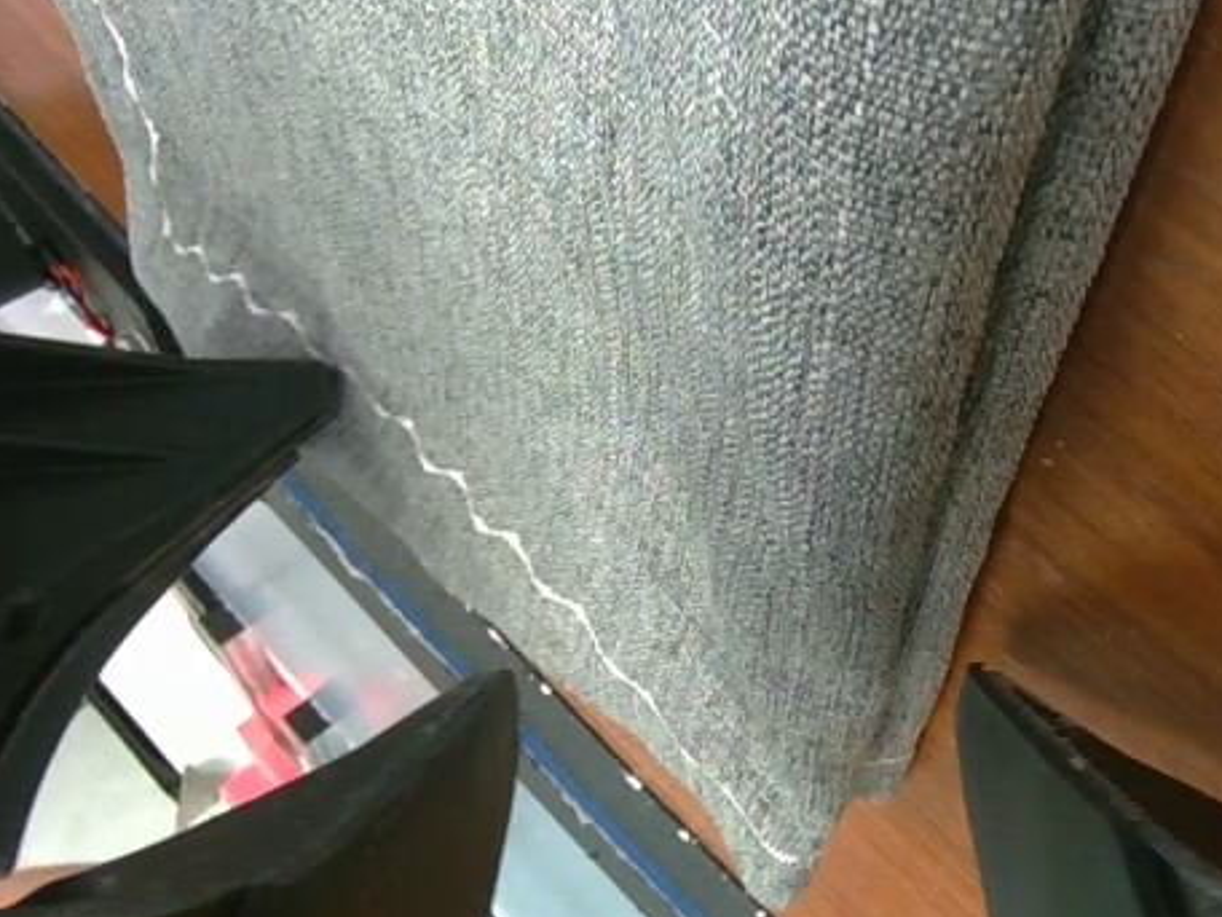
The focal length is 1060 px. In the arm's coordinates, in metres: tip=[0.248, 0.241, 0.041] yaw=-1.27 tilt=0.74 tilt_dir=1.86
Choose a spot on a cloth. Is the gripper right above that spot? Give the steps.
Cloth: at (684, 223)
Going straight down, the gripper lands at: (806, 622)
Error right in the picture ≈ -0.026 m
Error up in the picture ≈ 0.055 m
Picture right, in the arm's axes = (cos(yaw), sin(yaw)) = (cos(-1.27), sin(-1.27)) = (0.296, -0.955)
Picture up, in the arm's axes = (-sin(yaw), cos(yaw)) = (0.955, 0.296)
Move = error right * picture right + error up * picture up = -0.026 * (0.296, -0.955) + 0.055 * (0.955, 0.296) = (0.045, 0.041) m
New position = tip + move = (0.248, 0.241) + (0.045, 0.041) = (0.293, 0.282) m
Distance to move = sqrt(0.045^2 + 0.041^2) = 0.061 m
Lined up (within 0.02 m)? 0.061 >= 0.02, so no
